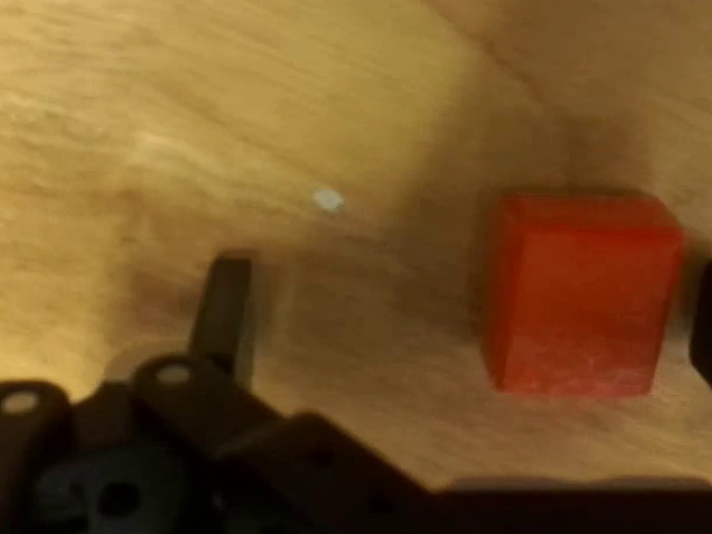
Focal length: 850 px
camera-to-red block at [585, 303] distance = 14.4 centimeters.
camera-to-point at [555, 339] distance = 14.7 centimeters.
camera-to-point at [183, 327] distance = 16.4 centimeters.
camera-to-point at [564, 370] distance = 15.0 centimeters.
